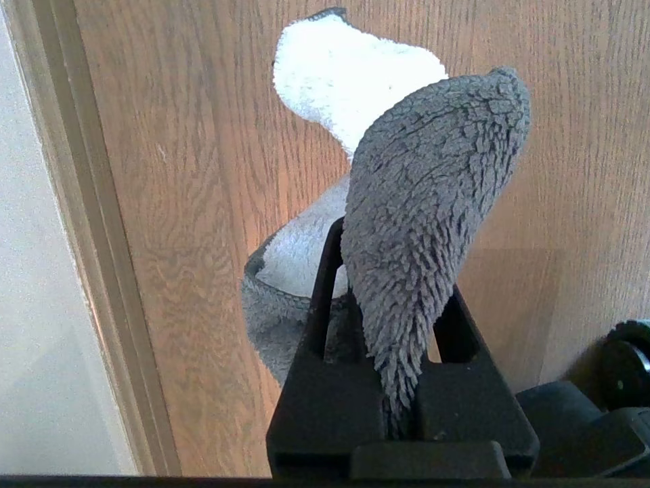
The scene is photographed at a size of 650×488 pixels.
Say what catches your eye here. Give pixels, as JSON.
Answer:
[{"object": "cloth", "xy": [427, 202]}]

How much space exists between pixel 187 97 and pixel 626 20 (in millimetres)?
415

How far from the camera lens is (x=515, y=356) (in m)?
0.54

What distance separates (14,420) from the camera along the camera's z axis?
14.29 inches

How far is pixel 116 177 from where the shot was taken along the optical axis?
47.2 centimetres

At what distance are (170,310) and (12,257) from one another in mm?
201

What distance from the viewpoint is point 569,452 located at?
355 mm

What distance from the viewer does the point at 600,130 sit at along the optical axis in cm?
43.1

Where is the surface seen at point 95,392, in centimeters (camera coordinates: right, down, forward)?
(-24.2, 15.8, 47.0)

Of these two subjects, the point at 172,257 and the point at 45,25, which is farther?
the point at 172,257

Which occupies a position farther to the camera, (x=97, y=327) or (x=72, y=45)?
(x=97, y=327)

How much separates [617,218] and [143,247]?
1.715 ft

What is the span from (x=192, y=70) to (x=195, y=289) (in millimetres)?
239

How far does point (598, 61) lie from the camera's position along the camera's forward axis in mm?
406

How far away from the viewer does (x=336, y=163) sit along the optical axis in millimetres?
456

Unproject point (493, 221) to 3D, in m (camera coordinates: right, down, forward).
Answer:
(0.184, -0.024, 0.475)

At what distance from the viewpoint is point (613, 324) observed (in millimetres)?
516
